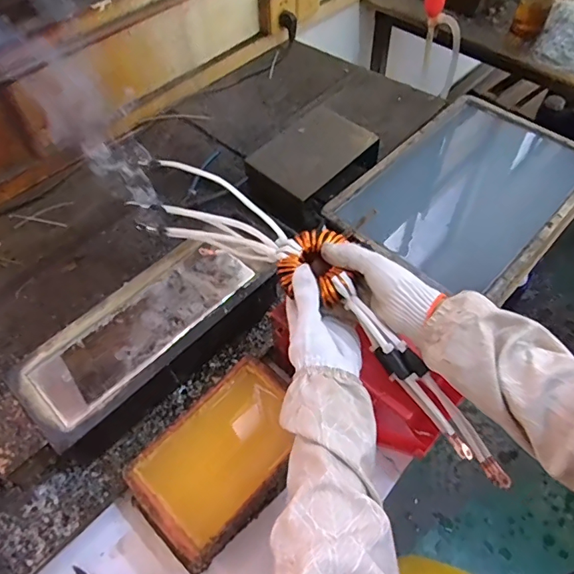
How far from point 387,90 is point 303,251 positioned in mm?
680

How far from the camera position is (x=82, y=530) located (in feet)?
1.785

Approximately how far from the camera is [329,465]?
0.377 metres

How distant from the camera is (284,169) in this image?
2.615 feet

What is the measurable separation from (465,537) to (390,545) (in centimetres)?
106.6

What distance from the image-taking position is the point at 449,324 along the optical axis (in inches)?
16.92

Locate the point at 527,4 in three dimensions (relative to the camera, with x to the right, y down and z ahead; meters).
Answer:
(0.605, -0.708, 1.127)

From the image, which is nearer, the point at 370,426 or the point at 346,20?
the point at 370,426

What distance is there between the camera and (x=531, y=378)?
402 mm

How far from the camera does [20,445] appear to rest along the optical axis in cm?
53.0

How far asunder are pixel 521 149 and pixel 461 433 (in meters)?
0.622

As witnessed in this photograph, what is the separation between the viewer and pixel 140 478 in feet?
1.682

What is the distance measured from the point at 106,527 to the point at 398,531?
0.935 metres

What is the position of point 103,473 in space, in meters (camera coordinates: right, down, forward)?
(-0.226, 0.230, 0.576)

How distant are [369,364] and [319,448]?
149 mm

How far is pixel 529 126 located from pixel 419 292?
55.9 centimetres

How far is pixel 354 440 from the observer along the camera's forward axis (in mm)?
404

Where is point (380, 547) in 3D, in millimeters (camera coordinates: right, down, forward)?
(69, 191, 339)

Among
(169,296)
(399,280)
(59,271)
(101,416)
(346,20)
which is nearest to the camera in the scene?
(399,280)

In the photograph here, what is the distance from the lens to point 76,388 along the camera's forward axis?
0.562 metres

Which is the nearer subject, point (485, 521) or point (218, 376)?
point (218, 376)

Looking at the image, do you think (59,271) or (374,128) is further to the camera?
(374,128)

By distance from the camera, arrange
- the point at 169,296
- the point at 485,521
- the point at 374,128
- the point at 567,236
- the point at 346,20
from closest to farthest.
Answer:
the point at 169,296 → the point at 374,128 → the point at 485,521 → the point at 346,20 → the point at 567,236
